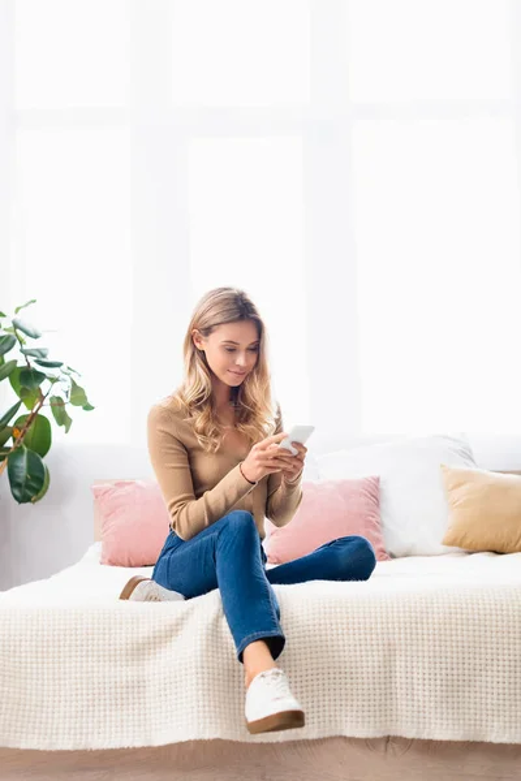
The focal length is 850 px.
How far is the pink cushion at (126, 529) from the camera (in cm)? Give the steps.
Opposite edges: (131, 480), (131, 567)
Actual span: about 29.7 cm
Apparent span = 567 - 480 = 87 px
Distance from the camera = focal length * actual span / apparent span = 850 * 29.7 / 87 = 290.2 cm
